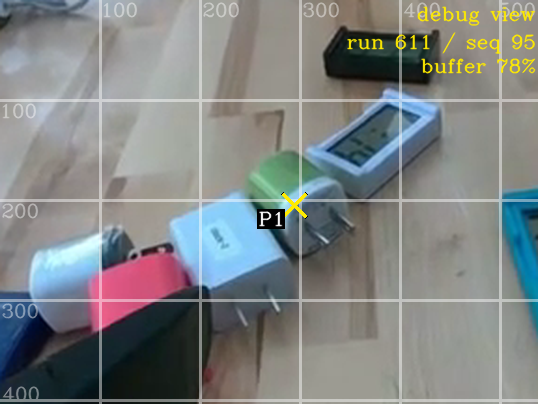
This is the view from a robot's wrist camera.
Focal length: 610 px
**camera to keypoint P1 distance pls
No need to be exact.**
24 cm.

